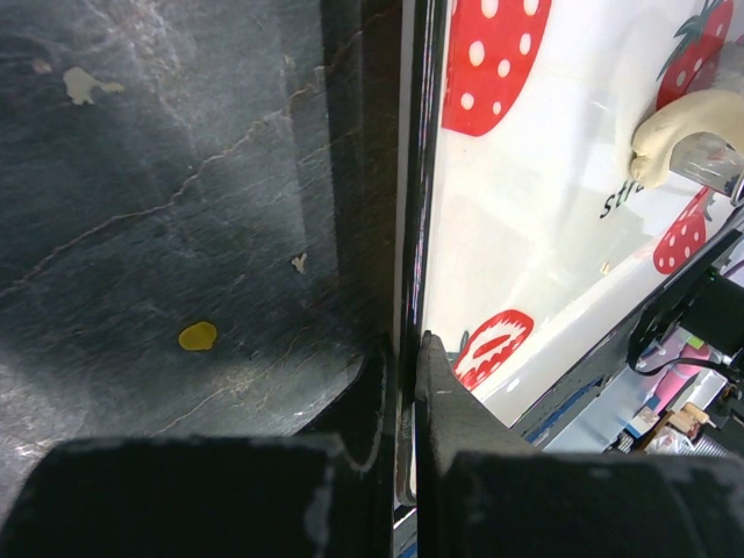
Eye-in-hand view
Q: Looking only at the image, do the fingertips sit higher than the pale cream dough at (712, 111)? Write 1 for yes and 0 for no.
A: 0.
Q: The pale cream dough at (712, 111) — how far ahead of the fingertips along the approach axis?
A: Approximately 88 mm.
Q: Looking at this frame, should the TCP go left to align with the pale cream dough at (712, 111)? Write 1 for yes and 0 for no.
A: 0
